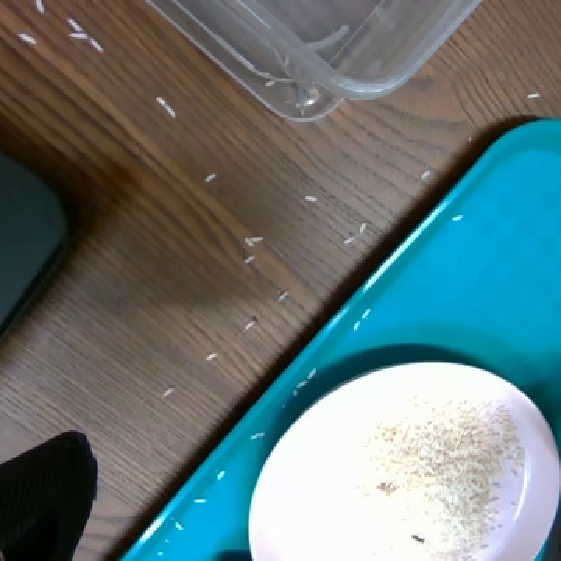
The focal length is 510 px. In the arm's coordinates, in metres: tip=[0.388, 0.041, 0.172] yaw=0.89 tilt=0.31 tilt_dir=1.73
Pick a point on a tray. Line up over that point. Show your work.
Tray: at (546, 285)
Going straight down, the gripper lands at: (264, 272)
Offset right in the picture ~ 0.164 m
Offset up in the picture ~ -0.012 m
Picture right, in the arm's axes = (cos(yaw), sin(yaw)) = (cos(0.89), sin(0.89)) = (0.629, 0.777)
Picture up, in the arm's axes = (-sin(yaw), cos(yaw)) = (-0.777, 0.629)
Move = offset right * picture right + offset up * picture up = 0.164 * (0.629, 0.777) + (-0.012) * (-0.777, 0.629) = (0.112, 0.120) m
Goal = tip + move = (0.388, 0.041) + (0.112, 0.120) = (0.500, 0.161) m
Distance to move = sqrt(0.112**2 + 0.120**2) = 0.164 m
Lined up before the move (within 0.02 m)? 0.164 >= 0.02, so no
